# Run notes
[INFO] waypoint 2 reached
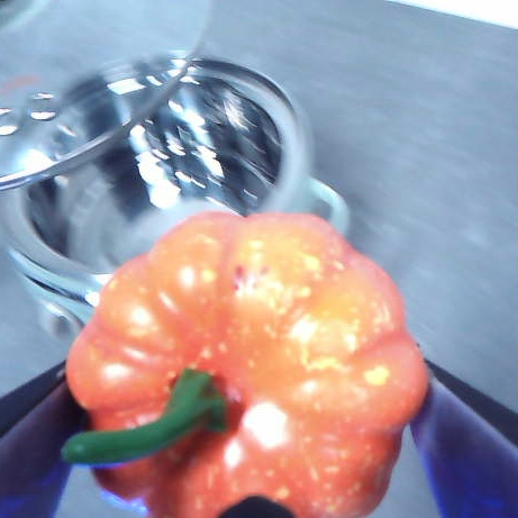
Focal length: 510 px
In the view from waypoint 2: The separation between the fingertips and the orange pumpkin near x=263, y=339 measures 4.8 centimetres.
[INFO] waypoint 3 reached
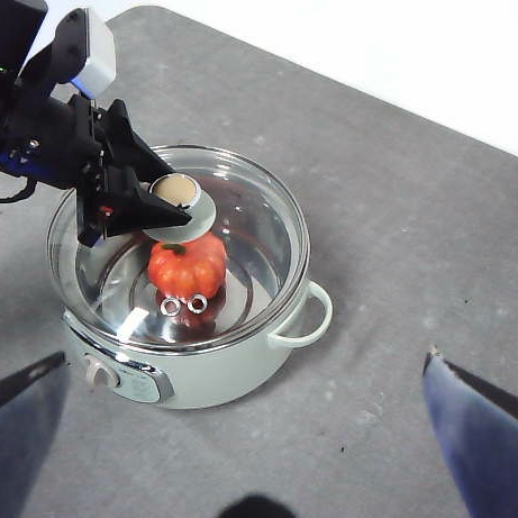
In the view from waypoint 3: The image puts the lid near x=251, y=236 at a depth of 55.9 centimetres.
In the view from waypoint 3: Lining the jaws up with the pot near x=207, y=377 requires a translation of 3.5 centimetres left and 17.5 centimetres down.
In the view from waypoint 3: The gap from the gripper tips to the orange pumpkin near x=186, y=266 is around 36.3 centimetres.
